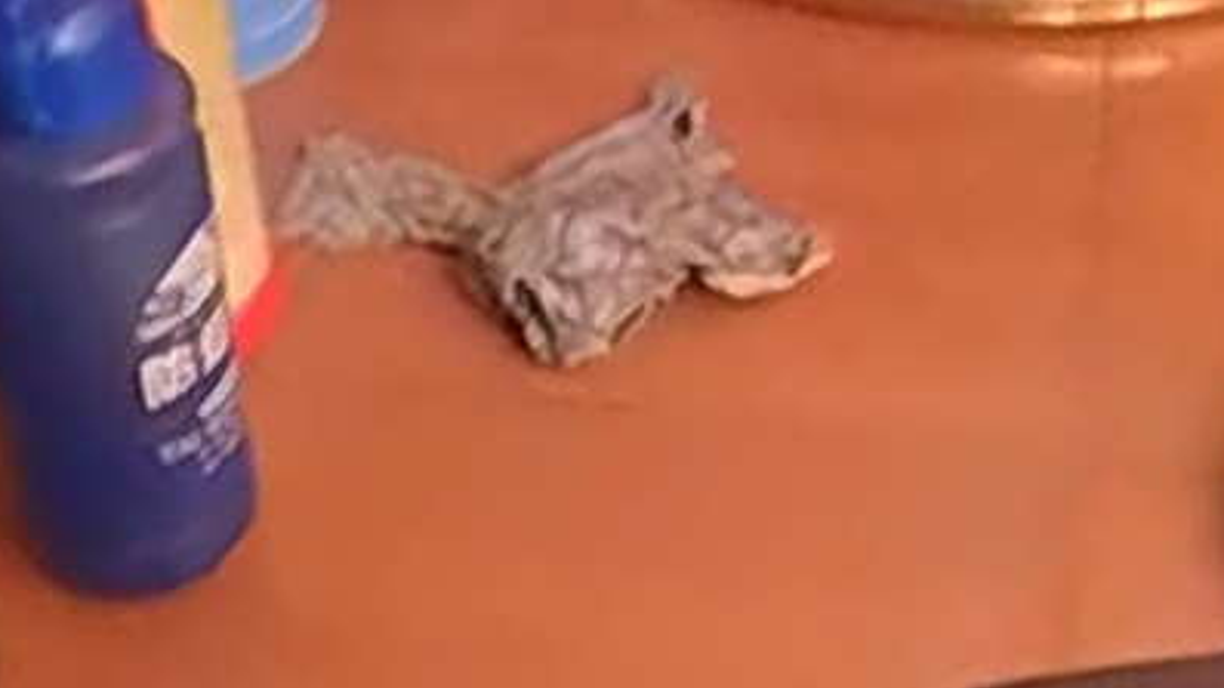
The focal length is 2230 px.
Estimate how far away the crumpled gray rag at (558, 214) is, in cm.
118.3
